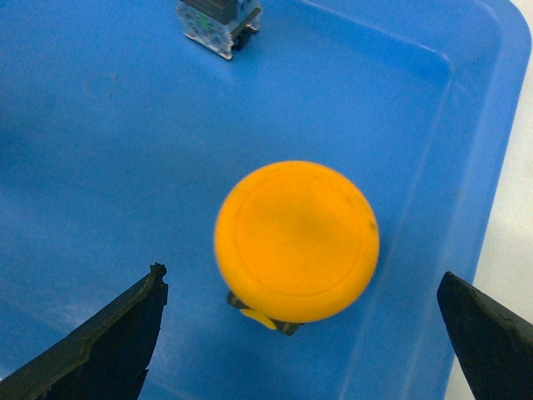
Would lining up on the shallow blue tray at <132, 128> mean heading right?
No.
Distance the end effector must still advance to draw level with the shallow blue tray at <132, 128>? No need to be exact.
9 centimeters.
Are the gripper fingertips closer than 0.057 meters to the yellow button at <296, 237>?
Yes.
